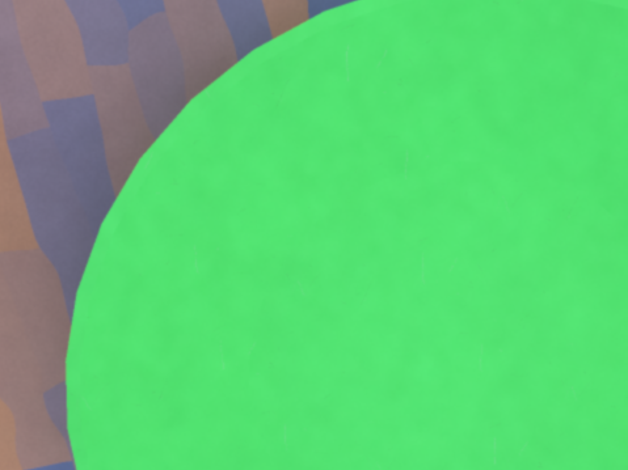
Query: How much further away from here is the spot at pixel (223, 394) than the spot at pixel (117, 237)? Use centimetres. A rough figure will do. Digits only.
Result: 3
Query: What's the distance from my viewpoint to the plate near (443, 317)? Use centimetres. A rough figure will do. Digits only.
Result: 21
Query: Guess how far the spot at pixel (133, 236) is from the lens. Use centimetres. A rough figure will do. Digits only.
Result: 18
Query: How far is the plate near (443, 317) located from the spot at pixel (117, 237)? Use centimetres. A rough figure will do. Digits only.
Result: 8
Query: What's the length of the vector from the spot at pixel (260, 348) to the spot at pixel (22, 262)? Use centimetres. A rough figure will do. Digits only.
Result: 6
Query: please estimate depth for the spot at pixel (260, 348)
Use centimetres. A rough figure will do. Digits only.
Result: 21
